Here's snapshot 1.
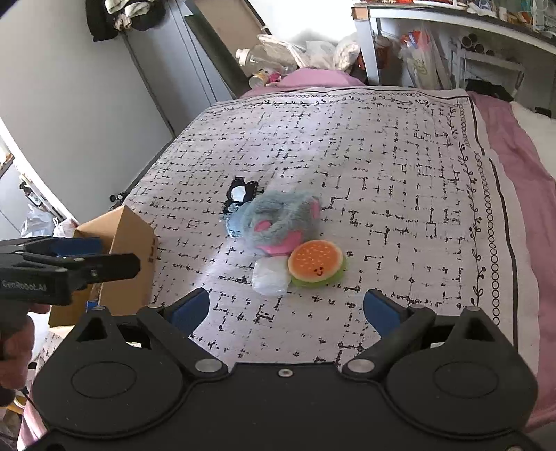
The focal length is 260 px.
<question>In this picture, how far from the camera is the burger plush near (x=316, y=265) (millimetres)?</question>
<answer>273 millimetres</answer>
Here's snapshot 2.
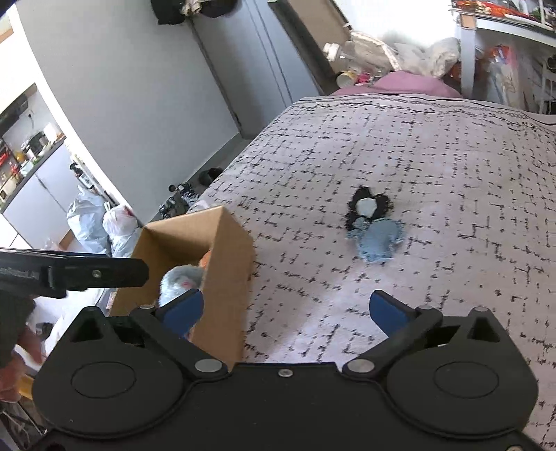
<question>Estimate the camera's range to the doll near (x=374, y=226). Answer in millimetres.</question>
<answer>310 millimetres</answer>
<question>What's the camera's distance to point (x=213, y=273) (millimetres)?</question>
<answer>265 millimetres</answer>
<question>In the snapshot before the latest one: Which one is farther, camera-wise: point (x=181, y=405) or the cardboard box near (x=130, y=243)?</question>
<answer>the cardboard box near (x=130, y=243)</answer>
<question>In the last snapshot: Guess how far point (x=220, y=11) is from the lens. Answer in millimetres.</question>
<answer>959 millimetres</answer>
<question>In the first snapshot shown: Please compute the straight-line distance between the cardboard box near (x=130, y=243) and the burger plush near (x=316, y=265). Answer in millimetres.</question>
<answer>276 millimetres</answer>
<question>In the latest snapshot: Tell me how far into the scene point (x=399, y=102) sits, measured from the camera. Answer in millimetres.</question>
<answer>523 millimetres</answer>
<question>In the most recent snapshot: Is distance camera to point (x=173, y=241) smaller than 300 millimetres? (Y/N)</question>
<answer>N</answer>
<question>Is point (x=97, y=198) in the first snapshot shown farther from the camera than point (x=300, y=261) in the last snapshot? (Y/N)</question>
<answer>Y</answer>
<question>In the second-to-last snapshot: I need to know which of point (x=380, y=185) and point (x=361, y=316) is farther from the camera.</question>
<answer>point (x=380, y=185)</answer>
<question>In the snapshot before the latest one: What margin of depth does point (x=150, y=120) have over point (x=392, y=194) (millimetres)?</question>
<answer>1151 millimetres</answer>
